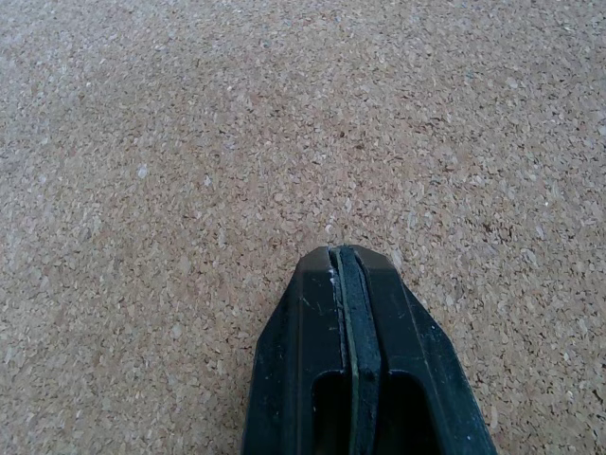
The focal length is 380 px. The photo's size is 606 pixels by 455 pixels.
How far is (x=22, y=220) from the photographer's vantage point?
0.124m

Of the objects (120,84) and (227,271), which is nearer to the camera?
(227,271)

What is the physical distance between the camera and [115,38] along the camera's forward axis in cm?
15.6

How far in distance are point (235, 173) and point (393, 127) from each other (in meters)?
0.053

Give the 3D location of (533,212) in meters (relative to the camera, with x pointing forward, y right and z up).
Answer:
(0.104, 0.065, 0.005)

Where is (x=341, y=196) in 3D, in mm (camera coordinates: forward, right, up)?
(113, 11, 10)

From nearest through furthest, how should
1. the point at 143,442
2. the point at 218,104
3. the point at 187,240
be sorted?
the point at 143,442 → the point at 187,240 → the point at 218,104

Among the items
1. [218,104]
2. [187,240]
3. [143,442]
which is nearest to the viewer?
[143,442]

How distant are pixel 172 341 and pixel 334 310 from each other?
0.055 meters

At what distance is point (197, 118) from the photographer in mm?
132

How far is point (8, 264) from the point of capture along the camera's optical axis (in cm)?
11.8

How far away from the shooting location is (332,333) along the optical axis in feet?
0.210

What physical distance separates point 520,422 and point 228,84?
5.32 inches

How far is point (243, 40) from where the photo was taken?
0.476 feet

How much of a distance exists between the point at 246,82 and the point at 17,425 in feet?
0.409

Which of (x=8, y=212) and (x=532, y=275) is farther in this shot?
(x=8, y=212)

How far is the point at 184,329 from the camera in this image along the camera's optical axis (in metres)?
0.102

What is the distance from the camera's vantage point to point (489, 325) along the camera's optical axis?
95 millimetres

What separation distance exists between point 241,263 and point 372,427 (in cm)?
6.0

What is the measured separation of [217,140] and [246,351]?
7.0cm

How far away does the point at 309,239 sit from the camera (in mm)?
109

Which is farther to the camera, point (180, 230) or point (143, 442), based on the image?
point (180, 230)

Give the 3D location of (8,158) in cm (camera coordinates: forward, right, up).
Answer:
(13.7, -10.9, 2.7)
